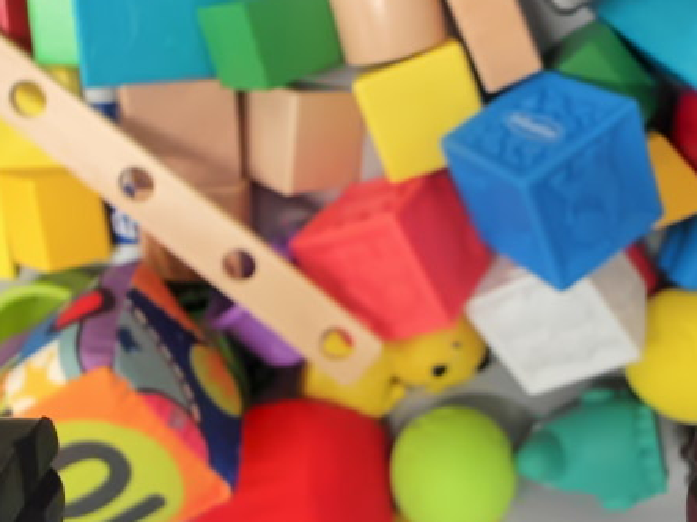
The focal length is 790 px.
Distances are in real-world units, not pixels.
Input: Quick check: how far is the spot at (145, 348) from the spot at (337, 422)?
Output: About 104mm
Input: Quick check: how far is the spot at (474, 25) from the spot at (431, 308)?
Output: About 111mm
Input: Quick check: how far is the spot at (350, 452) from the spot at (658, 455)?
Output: About 138mm
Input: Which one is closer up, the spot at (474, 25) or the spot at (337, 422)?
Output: The spot at (474, 25)
